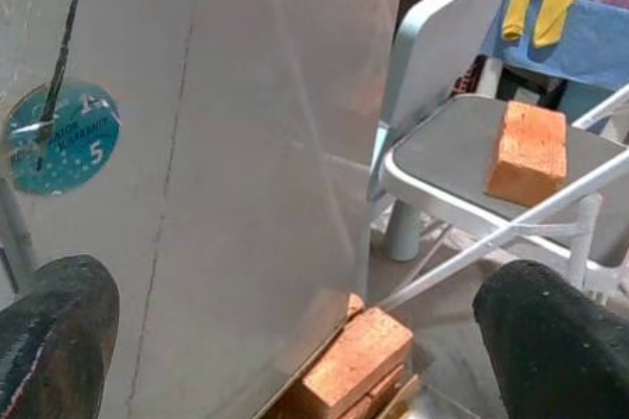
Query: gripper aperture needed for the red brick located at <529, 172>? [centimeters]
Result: Approx. 9.4 centimeters
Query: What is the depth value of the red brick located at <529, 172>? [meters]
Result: Approx. 0.765 meters
